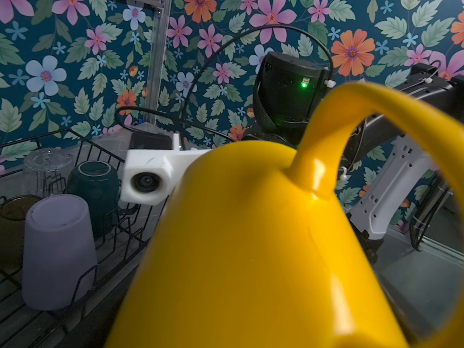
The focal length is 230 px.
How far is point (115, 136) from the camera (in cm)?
74.5
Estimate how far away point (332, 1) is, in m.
0.655
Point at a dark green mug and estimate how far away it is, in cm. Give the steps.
Pixel: (92, 179)
Endpoints: (80, 163), (116, 222)
Apparent size = √((116 - 80)² + (222 - 163)²) = 69 px
Real size ≈ 12.0 cm
Depth = focal length × real size / apparent size = 230 × 12.0 / 69 = 40.0 cm
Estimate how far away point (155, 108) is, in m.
0.926
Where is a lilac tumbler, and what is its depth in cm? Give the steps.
Pixel: (59, 249)
Endpoints: (57, 308), (62, 194)
Apparent size = √((62 - 57)² + (308 - 194)²) = 114 px
Real size ≈ 14.8 cm
Depth = focal length × real size / apparent size = 230 × 14.8 / 114 = 29.9 cm
